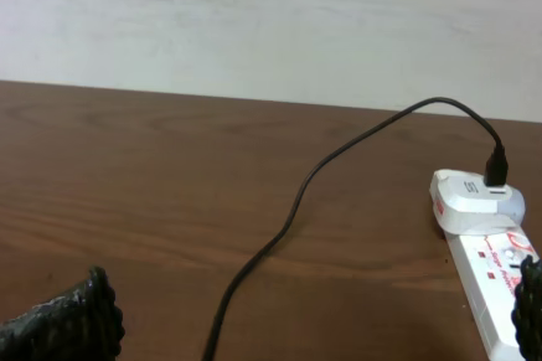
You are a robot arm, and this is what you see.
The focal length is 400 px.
How far do the fingertips need to slide left or right to match up with the white adapter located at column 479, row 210 (cm)?
13.5 to the right
How far does the hand need to go straight ahead to be even with the white adapter (cm)? Just the number.
20.5
